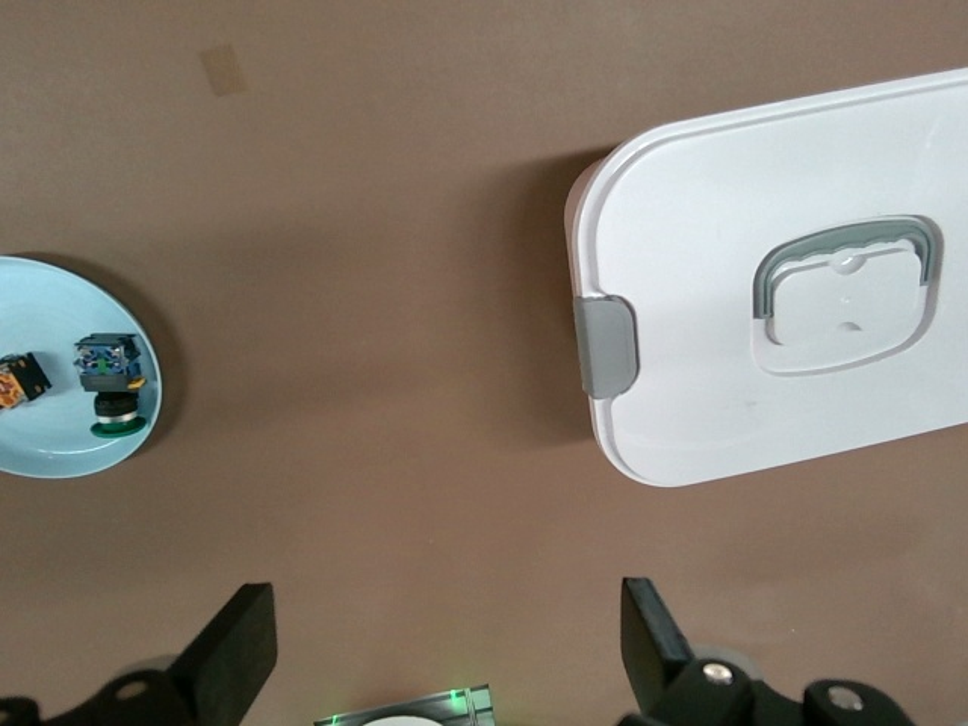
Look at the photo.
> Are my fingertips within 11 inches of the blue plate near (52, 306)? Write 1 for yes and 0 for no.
0
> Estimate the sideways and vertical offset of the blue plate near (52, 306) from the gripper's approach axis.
12.9 inches to the left and 3.4 inches up
